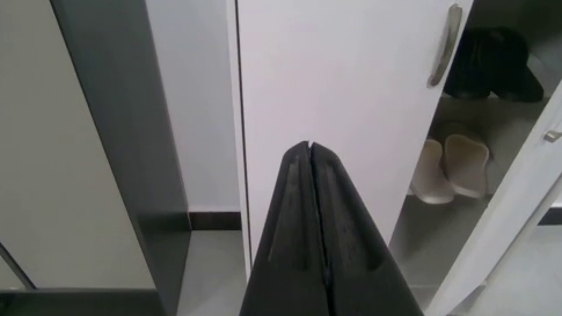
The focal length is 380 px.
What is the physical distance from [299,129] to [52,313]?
75.7cm

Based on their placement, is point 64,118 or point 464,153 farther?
point 464,153

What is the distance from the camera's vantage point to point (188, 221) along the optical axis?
100.0cm

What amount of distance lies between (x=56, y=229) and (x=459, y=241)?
2.645 feet

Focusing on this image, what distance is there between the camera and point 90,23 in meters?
0.46

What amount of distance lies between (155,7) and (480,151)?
0.65m

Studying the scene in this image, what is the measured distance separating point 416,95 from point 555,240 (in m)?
0.86

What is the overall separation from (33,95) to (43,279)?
1.471 feet

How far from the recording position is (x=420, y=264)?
2.734 ft

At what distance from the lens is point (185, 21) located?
2.264 feet

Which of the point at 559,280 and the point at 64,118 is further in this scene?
the point at 559,280

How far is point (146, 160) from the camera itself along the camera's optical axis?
2.198ft

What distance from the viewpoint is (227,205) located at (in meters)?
1.00

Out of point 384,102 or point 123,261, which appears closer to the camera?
point 384,102

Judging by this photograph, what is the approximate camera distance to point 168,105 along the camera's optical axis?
0.80m

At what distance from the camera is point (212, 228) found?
1.04m

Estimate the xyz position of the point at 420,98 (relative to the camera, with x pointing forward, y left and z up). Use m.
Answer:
(0.472, -0.168, 0.072)

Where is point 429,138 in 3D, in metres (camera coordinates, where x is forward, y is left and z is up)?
(0.775, -0.295, 0.039)

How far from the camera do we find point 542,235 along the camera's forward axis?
1.04 metres

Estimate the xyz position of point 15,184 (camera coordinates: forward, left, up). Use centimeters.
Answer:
(55.9, 38.8, -3.9)

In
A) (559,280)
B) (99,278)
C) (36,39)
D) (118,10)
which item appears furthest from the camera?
(559,280)

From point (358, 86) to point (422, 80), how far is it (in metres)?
0.07

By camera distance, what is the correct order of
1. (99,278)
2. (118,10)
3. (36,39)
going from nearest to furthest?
(36,39)
(118,10)
(99,278)
